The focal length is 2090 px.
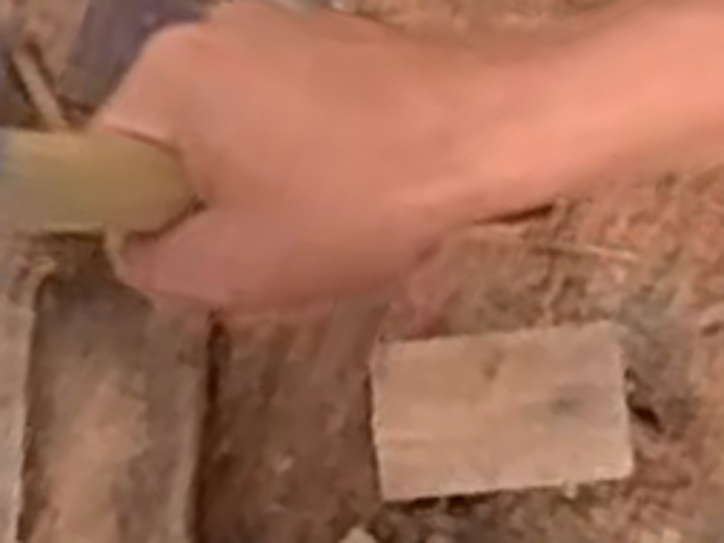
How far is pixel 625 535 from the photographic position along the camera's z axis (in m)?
0.841

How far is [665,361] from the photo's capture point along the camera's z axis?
85.6 cm

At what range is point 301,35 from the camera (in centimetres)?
51.0

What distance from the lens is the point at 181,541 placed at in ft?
2.679

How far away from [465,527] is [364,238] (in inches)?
14.35

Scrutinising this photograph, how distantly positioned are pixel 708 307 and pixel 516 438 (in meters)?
0.107

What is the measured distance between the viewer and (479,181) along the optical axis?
1.591 ft

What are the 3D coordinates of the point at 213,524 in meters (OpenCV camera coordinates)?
(-0.060, 0.102, 0.850)

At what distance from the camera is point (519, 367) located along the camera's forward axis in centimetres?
80.6

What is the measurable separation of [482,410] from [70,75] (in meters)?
0.222

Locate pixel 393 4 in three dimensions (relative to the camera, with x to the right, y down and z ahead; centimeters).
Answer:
(1.3, -11.2, 87.6)

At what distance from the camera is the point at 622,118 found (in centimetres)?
46.9

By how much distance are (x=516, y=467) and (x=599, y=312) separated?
8.2cm

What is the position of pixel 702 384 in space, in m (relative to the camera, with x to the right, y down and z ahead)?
(0.139, 0.046, 0.855)

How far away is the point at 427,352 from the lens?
80.8 centimetres

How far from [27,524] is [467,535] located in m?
0.175

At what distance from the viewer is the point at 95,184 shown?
1.688 ft

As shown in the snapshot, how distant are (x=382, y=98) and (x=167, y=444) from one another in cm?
35.0
